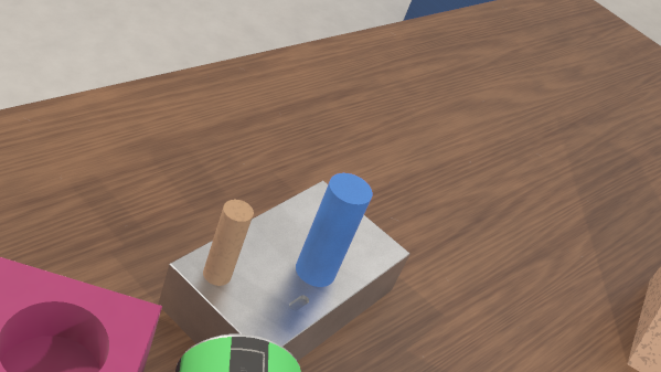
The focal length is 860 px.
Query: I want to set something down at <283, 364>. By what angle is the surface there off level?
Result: 31°.
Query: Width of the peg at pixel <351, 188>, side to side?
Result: 0.025 m.
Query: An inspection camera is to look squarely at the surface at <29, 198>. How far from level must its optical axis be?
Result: 90°.
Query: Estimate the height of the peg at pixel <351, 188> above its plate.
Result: 0.070 m.
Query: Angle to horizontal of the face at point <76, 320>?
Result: 90°.
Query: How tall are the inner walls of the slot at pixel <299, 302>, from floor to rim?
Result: 0.003 m.
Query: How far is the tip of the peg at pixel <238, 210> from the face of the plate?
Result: 0.053 m.
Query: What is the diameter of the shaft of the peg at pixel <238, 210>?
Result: 0.017 m.
